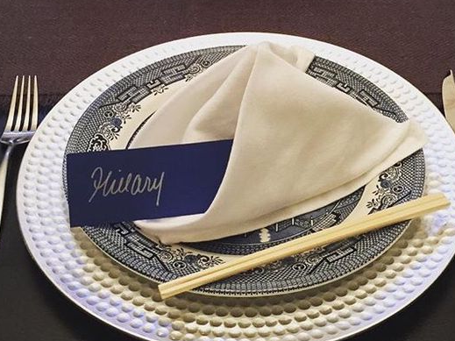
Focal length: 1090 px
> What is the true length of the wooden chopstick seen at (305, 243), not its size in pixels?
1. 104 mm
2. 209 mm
2.
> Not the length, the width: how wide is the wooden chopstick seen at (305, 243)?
11 mm
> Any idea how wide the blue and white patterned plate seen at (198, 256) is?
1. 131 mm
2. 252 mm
2.
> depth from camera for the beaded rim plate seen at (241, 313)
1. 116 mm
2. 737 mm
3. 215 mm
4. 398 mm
2.
